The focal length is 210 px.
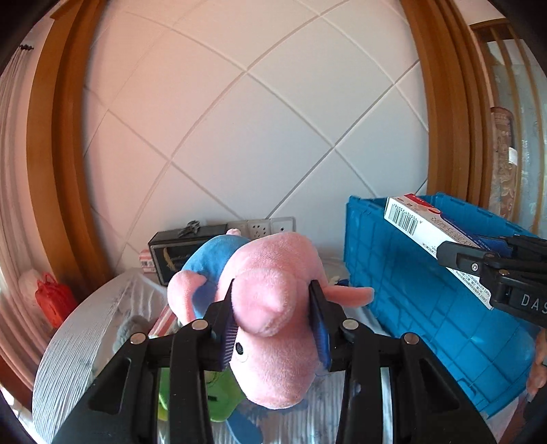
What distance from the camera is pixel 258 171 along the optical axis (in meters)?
0.70

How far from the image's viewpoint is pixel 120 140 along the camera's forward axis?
60.4cm

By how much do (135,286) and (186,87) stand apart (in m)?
0.76

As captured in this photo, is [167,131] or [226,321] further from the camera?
[167,131]

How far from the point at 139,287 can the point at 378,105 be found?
1.15m

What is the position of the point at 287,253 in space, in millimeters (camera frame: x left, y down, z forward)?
(-9, 13, 123)

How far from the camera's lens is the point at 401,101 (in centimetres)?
61.5

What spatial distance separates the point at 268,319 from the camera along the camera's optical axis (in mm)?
96

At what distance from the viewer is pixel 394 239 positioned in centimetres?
33.5

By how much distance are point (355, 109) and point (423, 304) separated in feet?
2.23

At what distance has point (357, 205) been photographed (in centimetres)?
47.1

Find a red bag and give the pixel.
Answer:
(54, 300)

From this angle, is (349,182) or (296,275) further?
(349,182)

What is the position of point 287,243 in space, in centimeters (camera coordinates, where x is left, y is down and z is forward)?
(-0.9, 0.7, 12.8)

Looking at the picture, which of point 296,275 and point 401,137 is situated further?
point 401,137

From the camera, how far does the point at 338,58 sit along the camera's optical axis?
0.55m

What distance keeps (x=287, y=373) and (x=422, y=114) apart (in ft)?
3.35

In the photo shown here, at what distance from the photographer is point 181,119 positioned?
610 mm
